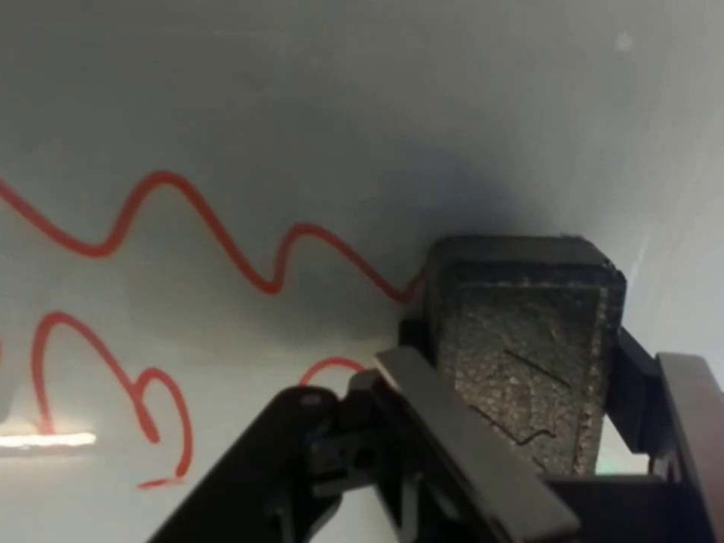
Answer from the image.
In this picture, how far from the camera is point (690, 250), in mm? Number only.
197
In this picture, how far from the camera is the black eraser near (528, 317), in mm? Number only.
132
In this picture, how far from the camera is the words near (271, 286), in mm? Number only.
148
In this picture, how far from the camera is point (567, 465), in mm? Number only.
144
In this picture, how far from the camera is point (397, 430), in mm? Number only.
108
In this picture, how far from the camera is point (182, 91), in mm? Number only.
127
